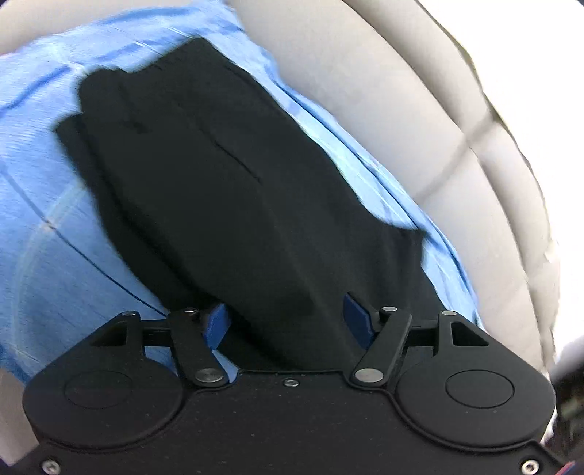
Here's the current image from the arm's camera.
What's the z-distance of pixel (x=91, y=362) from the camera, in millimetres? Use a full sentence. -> Pixel (x=91, y=362) is at a depth of 54 millimetres.
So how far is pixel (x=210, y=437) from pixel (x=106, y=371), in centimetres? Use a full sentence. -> A string stretched from pixel (x=210, y=437) to pixel (x=106, y=371) would measure 3.5 centimetres.
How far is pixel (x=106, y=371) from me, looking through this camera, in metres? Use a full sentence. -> Along the camera's viewing axis, pixel (x=106, y=371) is 0.052 metres out.
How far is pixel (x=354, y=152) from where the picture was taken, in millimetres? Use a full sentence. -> From the viewpoint of this photo, pixel (x=354, y=152) is 566 millimetres away.
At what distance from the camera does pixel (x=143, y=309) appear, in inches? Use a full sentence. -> The depth of pixel (x=143, y=309) is 5.2 inches.
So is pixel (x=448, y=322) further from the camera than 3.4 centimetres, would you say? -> yes
